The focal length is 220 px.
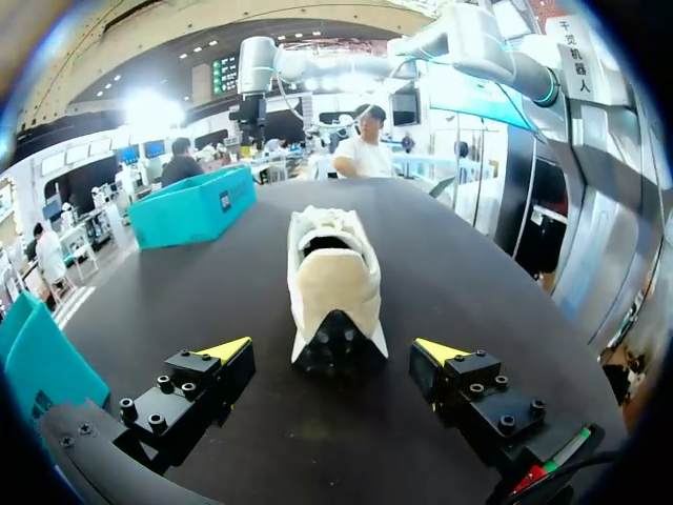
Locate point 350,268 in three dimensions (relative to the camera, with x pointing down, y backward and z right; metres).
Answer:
(0.008, -0.149, 0.011)

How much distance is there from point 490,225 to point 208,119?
297.42 inches

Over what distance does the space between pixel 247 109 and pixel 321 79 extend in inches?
243.95

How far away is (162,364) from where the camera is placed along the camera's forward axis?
0.184 meters

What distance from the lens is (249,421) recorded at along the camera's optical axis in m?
0.145

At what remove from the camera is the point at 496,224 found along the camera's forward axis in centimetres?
164.1

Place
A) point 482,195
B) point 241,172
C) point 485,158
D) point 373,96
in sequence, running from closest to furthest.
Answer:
point 241,172, point 482,195, point 485,158, point 373,96

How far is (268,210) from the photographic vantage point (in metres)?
0.650

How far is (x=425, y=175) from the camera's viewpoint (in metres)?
4.267

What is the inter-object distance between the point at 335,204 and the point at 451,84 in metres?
1.195

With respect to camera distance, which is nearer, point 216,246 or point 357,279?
point 357,279

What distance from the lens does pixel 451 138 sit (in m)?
3.472

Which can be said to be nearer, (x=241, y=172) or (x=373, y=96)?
(x=241, y=172)

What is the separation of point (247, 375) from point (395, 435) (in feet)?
0.426

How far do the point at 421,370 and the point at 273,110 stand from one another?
7.238 metres

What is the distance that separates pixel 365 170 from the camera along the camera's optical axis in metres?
1.352

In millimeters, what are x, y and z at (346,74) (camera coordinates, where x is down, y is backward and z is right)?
(-5015, -4554, 329)

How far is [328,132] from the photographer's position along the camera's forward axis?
3059mm

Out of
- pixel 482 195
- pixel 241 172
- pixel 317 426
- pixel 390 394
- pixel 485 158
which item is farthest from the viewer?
pixel 485 158

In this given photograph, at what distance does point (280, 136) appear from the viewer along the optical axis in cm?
573.7

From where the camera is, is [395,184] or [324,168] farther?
[324,168]

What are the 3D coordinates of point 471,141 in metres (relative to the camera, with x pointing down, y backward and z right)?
(-1.977, -2.881, 2.335)

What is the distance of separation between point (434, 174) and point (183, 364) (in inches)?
189.47
